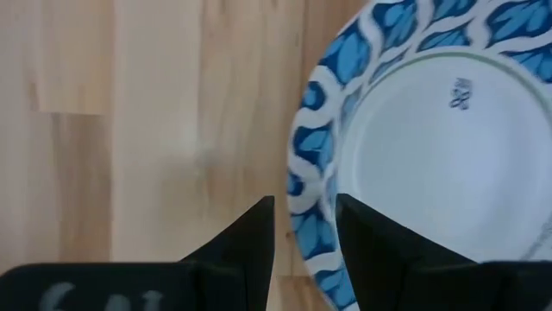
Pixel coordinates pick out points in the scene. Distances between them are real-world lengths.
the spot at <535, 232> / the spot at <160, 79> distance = 0.227 m
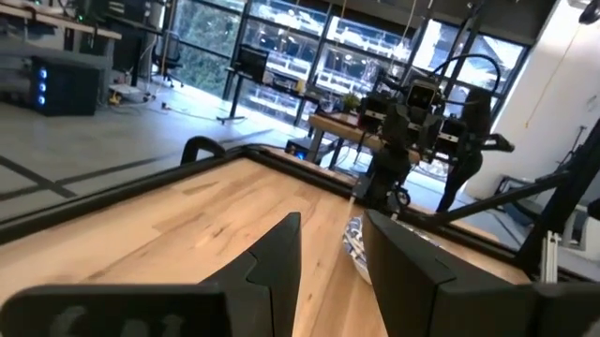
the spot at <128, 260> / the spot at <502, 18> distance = 5.335 m
